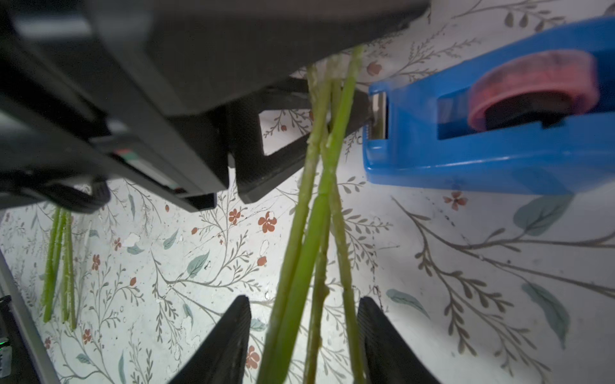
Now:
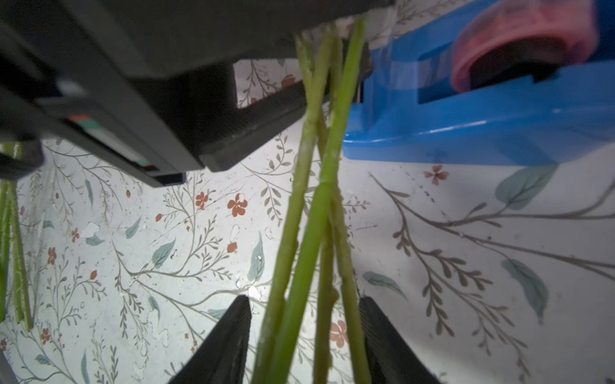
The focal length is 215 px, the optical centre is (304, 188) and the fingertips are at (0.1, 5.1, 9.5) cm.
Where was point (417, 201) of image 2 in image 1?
[437, 224]
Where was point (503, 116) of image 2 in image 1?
[516, 154]
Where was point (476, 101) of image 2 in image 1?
[491, 140]
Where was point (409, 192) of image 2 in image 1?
[429, 216]
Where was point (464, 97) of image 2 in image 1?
[480, 136]
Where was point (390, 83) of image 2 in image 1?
[411, 119]
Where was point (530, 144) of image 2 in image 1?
[545, 176]
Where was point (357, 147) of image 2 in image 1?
[380, 173]
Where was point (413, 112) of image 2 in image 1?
[433, 146]
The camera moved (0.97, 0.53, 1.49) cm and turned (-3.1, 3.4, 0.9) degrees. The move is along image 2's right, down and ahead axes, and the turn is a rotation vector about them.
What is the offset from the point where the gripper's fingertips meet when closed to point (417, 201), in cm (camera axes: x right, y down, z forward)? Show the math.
In image 1: (437, 224)
Lens distortion: small
With the camera's turn undone = (437, 224) rotated by (3.1, -3.4, -0.9) degrees = (420, 209)
Parallax in y = 209 - 201 = 8 px, too small to triangulate
Depth ≈ 12.2 cm
Right of the camera = (x - centre x) * depth / focal length = (417 - 304) * 12.2 / 215 = 6.4 cm
Down from the camera = (y - centre y) * depth / focal length = (201 - 188) * 12.2 / 215 = 0.7 cm
From the fingertips = (right, down, depth) - fingertips = (6.4, 0.7, 12.2) - (0.1, 5.1, 9.5) = (6.3, -4.4, 2.7) cm
Between the fingers? no
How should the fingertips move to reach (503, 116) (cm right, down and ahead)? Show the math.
In image 1: (516, 154)
Lens distortion: small, but non-square pixels can throw off triangulation
Depth ≈ 7.6 cm
Right of the camera ≈ 7.1 cm
Down from the camera ≈ -2.3 cm
From the fingertips = (right, down, depth) - fingertips = (7.1, -2.3, 7.6) - (0.1, 5.1, 9.5) = (7.0, -7.4, -1.9) cm
Between the fingers? no
